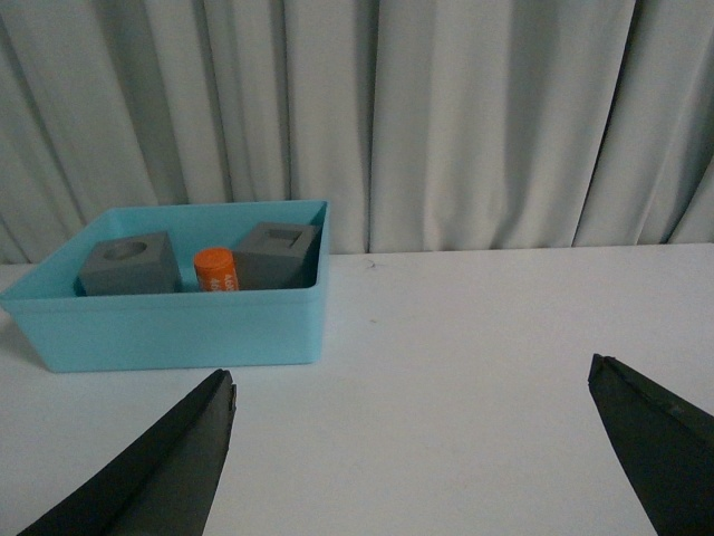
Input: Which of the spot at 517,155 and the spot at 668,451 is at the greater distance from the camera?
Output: spot at 517,155
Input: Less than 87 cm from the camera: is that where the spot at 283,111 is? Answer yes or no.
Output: Yes.
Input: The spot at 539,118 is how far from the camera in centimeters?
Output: 57.6
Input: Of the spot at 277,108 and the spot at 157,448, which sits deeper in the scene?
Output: spot at 277,108
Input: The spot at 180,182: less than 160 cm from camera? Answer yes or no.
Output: Yes.
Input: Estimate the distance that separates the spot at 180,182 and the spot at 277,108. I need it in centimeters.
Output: 18.6
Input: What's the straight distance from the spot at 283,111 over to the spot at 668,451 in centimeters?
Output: 58.5
